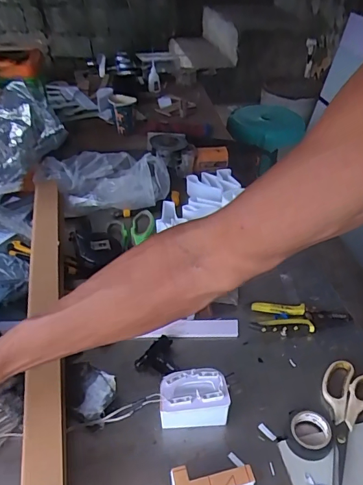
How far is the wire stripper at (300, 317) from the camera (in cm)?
65.4
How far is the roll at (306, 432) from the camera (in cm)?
50.0
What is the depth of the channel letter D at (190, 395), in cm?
52.0
